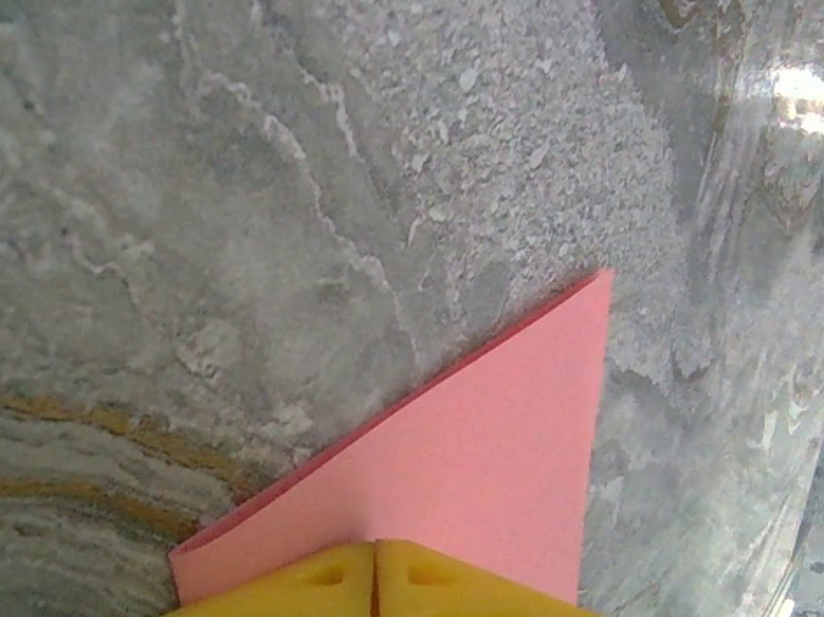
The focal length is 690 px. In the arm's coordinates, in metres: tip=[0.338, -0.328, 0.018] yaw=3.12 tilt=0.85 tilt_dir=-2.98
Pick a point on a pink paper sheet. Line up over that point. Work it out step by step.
Pink paper sheet: pixel (470, 468)
Going straight down, the gripper lands at: (353, 568)
Error right in the image ≈ 0.027 m
Error up in the image ≈ 0.005 m
Image right, in the arm's axes = (cos(yaw), sin(yaw)) = (cos(3.12), sin(3.12)) = (-1.000, 0.022)
Image up, in the arm's axes = (-sin(yaw), cos(yaw)) = (-0.022, -1.000)
Move = error right · image right + error up · image up = 0.027 · (-1.000, 0.022) + 0.005 · (-0.022, -1.000) = (-0.027, -0.004) m
New position = tip + move = (0.338, -0.328) + (-0.027, -0.004) = (0.311, -0.332) m
Distance to move = √((-0.027)² + (-0.004)²) = 0.027 m
Already lined up (within 0.02 m)? 0.027 ≥ 0.02, so no
